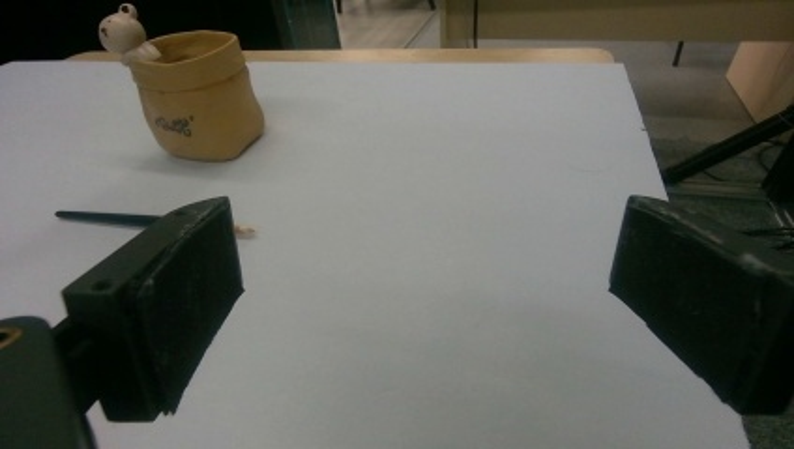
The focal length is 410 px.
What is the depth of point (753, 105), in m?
1.512
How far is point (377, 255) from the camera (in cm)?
21.8
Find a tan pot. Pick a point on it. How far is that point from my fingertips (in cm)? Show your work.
Where the fingertips would meet: at (428, 248), depth ~ 11.2 cm
Tan pot: at (203, 111), depth ~ 28.3 cm
Ahead = object depth - fingertip depth = 28.3 - 11.2 = 17.1 cm
Right of the fingertips ~ -14.4 cm
Down from the fingertips ~ -8.6 cm
Distance = sqrt(ahead**2 + right**2 + down**2) = sqrt(17.1**2 + (-14.4)**2 + (-8.6)**2) = 24.0 cm
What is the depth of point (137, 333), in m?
0.062
